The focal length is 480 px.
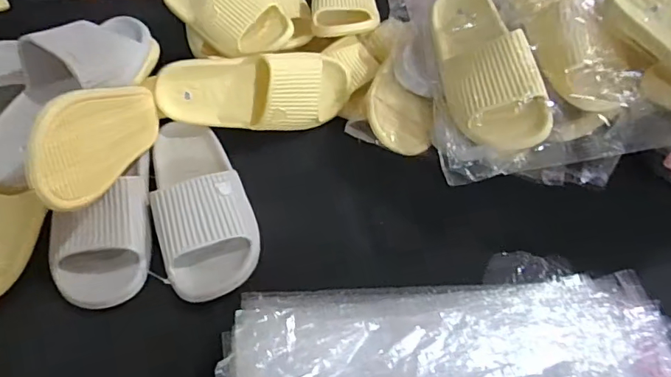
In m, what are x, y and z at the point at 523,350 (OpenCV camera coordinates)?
(0.166, 0.143, 0.421)

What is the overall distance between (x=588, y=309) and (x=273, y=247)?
0.37 meters

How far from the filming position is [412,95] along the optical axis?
612 millimetres

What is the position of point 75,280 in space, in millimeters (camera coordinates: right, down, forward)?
(-287, 102, 527)

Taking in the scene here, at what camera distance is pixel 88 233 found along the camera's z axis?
538 mm

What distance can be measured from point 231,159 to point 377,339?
1.092ft

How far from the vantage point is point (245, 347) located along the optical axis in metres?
0.41

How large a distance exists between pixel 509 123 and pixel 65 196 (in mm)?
467

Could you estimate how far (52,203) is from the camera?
433 millimetres

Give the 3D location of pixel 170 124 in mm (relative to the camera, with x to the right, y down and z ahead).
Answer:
(-226, -89, 654)

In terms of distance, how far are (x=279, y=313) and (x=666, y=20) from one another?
0.51 m

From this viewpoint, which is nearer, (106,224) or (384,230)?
(106,224)

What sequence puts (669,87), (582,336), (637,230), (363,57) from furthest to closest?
(363,57) > (637,230) > (669,87) > (582,336)

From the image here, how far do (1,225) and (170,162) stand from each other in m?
0.20

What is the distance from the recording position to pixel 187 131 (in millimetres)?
658

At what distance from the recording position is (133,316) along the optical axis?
516 mm

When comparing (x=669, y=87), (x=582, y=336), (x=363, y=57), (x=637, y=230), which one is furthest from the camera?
(x=363, y=57)

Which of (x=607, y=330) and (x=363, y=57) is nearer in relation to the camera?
(x=607, y=330)

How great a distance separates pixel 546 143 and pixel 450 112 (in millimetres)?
114

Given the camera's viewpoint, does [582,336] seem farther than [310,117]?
No

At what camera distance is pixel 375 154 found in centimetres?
61.6

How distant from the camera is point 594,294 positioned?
434mm

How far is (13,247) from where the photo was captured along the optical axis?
523mm
